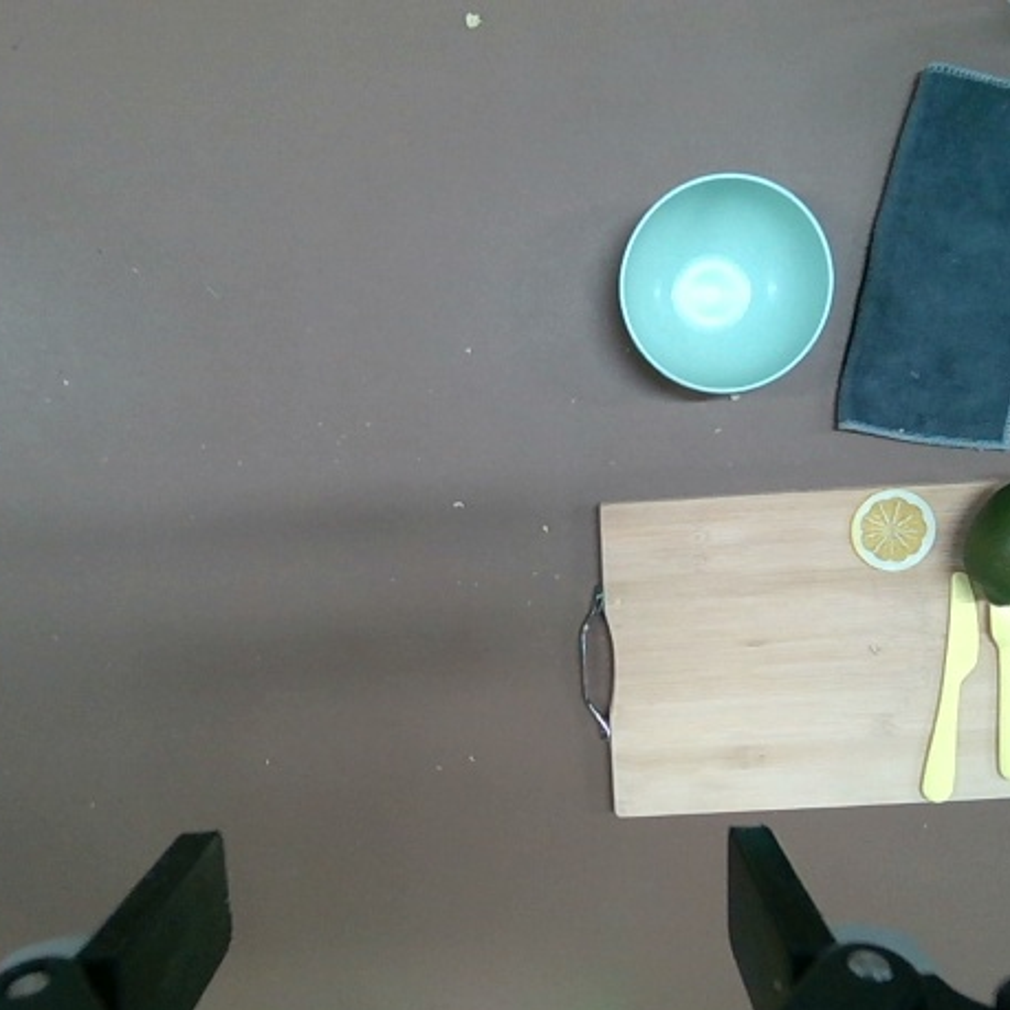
required jaw opening for the lemon slice at (x=894, y=522) (inches): 2
the green bowl at (x=729, y=265) z-depth (inches): 22
lens-to-lemon slice at (x=894, y=522) distance (inches): 23
the green bowl at (x=729, y=265) - width (inches): 5
the cutting board at (x=777, y=661) range from camera (inches): 24
